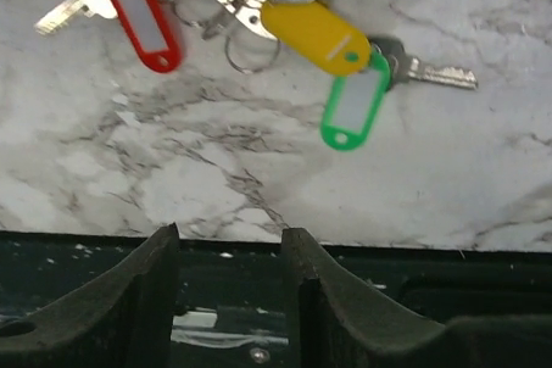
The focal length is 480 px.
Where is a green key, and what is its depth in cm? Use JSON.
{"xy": [356, 95], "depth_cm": 21.4}
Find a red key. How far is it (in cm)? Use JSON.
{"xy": [145, 22], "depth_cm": 20.9}
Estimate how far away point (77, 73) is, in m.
0.235
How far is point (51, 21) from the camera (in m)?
0.224
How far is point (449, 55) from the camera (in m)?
0.199
